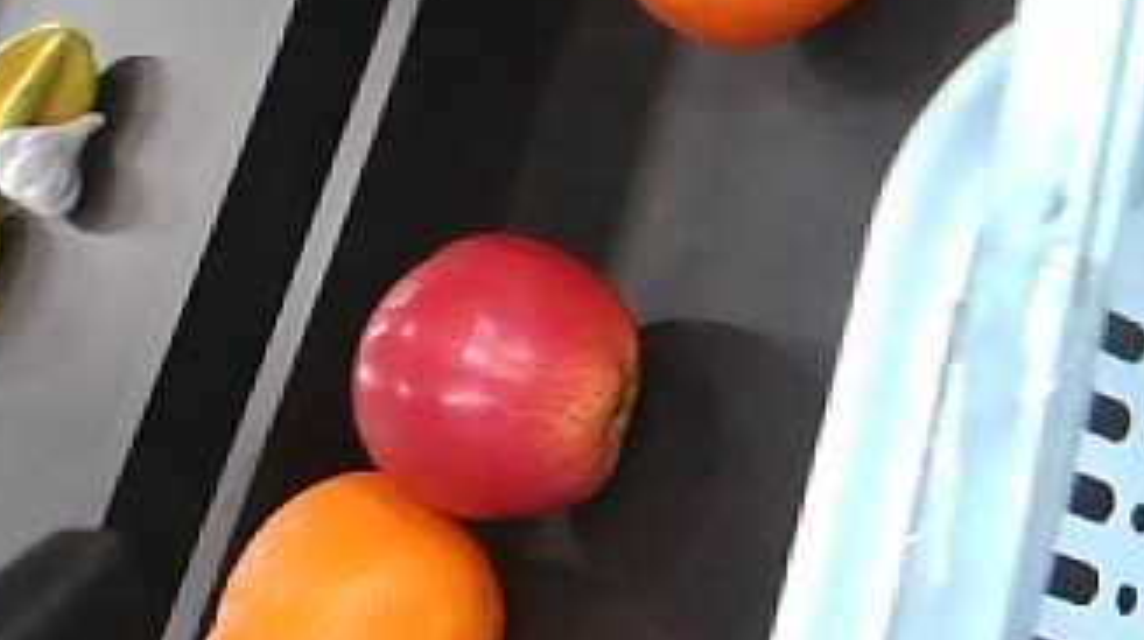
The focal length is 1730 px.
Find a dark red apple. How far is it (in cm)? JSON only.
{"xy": [495, 382], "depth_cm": 53.8}
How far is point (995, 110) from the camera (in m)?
0.311
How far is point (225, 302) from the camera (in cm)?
73.5
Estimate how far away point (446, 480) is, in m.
0.552
